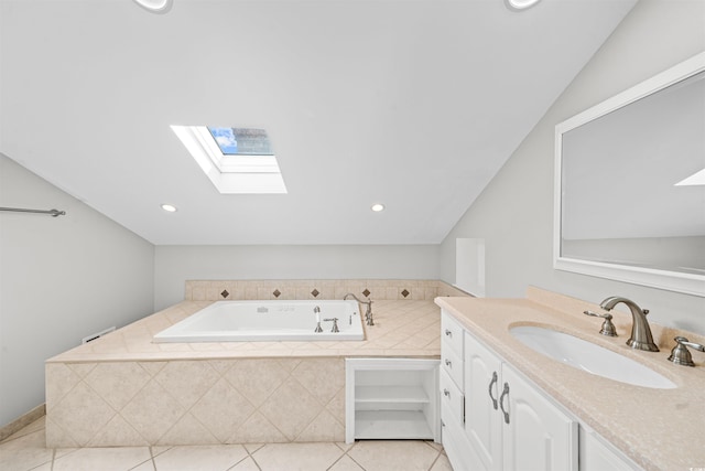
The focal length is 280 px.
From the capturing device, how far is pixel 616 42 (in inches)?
46.4

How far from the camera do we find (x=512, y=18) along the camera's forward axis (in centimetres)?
119

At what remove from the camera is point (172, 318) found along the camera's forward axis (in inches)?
105

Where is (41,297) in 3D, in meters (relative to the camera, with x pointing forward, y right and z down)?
(2.11, -2.32, 0.46)

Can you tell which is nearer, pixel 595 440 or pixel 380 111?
pixel 595 440

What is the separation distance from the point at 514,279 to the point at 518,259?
0.13m

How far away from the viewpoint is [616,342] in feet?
3.33

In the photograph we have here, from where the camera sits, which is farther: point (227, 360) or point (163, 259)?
point (163, 259)

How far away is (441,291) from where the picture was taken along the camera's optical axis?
3.14 m

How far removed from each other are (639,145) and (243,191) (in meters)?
2.40

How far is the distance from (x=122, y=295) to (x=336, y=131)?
8.89ft

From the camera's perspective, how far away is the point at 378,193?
2385mm

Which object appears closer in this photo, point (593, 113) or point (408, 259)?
point (593, 113)

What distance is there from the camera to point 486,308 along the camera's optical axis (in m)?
1.45

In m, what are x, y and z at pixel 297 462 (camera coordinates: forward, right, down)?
(1.69, -0.32, 1.35)

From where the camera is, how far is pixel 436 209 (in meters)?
2.59

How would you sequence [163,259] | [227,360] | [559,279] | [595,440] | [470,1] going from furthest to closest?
[163,259] > [227,360] > [559,279] > [470,1] > [595,440]

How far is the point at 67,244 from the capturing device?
2.31 m

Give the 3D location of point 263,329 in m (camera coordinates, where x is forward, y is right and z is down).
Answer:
(2.97, -0.93, 0.98)

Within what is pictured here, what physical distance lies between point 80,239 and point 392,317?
280 cm

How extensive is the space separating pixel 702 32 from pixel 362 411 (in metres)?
2.50

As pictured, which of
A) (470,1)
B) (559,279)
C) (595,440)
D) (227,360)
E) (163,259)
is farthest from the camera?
(163,259)

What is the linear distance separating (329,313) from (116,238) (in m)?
2.22
